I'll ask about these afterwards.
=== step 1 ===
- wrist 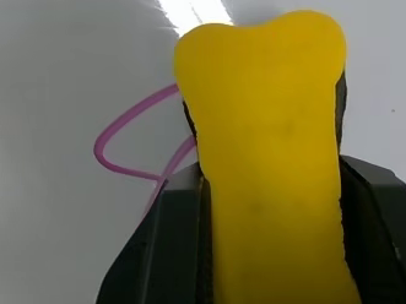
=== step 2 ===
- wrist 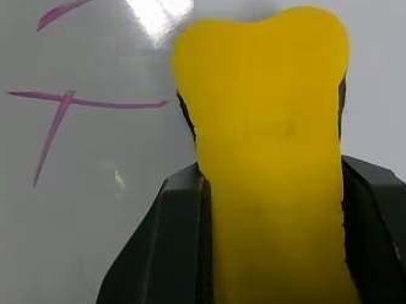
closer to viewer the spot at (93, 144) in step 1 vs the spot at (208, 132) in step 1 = spot at (208, 132) in step 1
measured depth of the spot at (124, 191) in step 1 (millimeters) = 125
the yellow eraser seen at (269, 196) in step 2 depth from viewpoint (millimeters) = 83
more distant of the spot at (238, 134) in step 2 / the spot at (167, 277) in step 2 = spot at (238, 134) in step 2
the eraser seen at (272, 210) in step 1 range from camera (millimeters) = 81
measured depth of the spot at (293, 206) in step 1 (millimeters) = 81
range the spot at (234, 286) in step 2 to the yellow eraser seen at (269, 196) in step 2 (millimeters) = 16
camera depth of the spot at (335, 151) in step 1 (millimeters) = 84
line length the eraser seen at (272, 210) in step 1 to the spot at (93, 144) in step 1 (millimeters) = 61
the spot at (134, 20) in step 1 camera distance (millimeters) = 128
